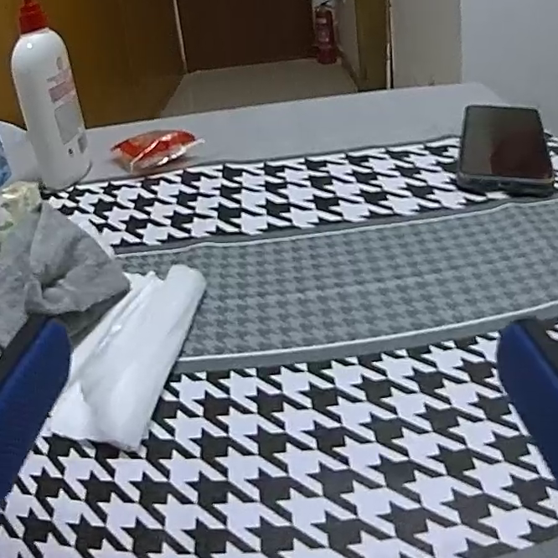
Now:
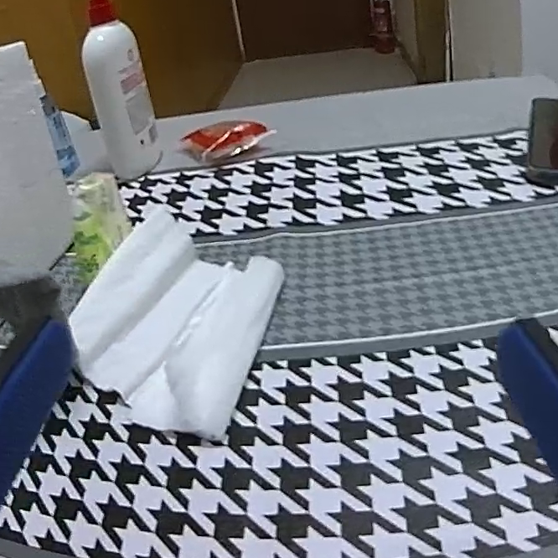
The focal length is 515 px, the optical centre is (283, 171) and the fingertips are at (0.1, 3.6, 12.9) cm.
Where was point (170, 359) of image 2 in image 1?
[88, 368]
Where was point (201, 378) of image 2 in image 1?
[118, 388]
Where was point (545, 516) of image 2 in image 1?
[475, 530]
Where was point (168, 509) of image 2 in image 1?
[87, 523]
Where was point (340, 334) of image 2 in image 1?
[261, 345]
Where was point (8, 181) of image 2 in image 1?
out of view
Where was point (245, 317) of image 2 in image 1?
[164, 327]
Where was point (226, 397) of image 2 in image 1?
[141, 408]
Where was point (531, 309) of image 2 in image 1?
[458, 318]
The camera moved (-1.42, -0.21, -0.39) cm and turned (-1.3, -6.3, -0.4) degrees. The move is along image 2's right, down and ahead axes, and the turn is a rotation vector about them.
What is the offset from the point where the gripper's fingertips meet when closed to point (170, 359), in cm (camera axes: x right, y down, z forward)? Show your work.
Match in image 1: (88, 368)
Lens distortion: too large to triangulate
Depth by eye ~ 24.8 cm
Right of the camera ~ -5.8 cm
Down from the camera ~ 9.7 cm
From the fingertips = (right, down, depth) - fingertips = (-5.8, 9.7, 24.8) - (0.1, 3.6, 12.9) = (-5.9, 6.1, 11.9) cm
Would the fingertips close on that exact spot? no
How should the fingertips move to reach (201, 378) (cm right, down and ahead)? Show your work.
Match in image 1: (118, 388)
Lens distortion: too large to triangulate
Depth by eye ~ 22.7 cm
Right of the camera ~ -3.8 cm
Down from the camera ~ 9.8 cm
From the fingertips = (right, down, depth) - fingertips = (-3.8, 9.8, 22.7) - (0.1, 3.6, 12.9) = (-3.9, 6.2, 9.8) cm
Would the fingertips close on that exact spot? no
